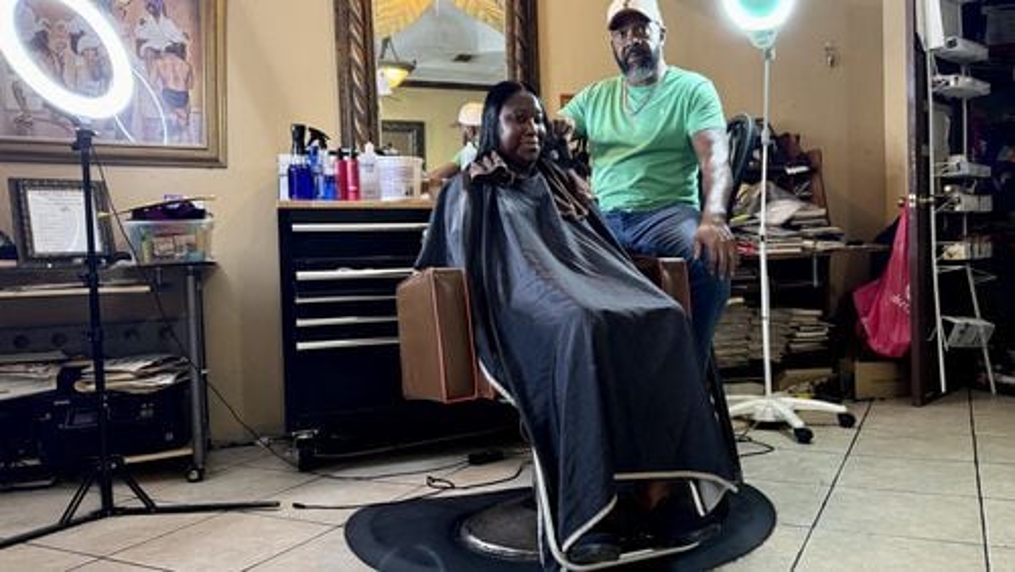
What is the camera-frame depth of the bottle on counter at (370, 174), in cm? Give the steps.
Edge pixels: (367, 142), (370, 199)
Actual size parallel to the image plane: about 22.0 cm
Apparent size = sqrt((370 - 367)^2 + (199 - 142)^2) = 57 px
Focal length: about 800 px
Depth = focal length * actual size / apparent size = 800 * 22.0 / 57 = 308.8 cm
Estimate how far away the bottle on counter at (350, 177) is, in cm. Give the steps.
Edge pixels: (350, 150), (350, 200)
Actual size parallel to the image plane: about 19.1 cm
Apparent size = 200 - 150 = 50 px
Depth = focal length * actual size / apparent size = 800 * 19.1 / 50 = 305.6 cm
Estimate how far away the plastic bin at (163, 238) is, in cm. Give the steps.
Edge pixels: (128, 242), (212, 239)
Actual size parallel to the image plane: about 29.0 cm
Apparent size = sqrt((212 - 128)^2 + (242 - 239)^2) = 84 px
Depth = focal length * actual size / apparent size = 800 * 29.0 / 84 = 276.2 cm
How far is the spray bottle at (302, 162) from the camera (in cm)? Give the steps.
Edge pixels: (300, 124), (300, 200)
Actual size parallel to the image plane: about 28.4 cm
Apparent size = 200 - 124 = 76 px
Depth = focal length * actual size / apparent size = 800 * 28.4 / 76 = 298.9 cm
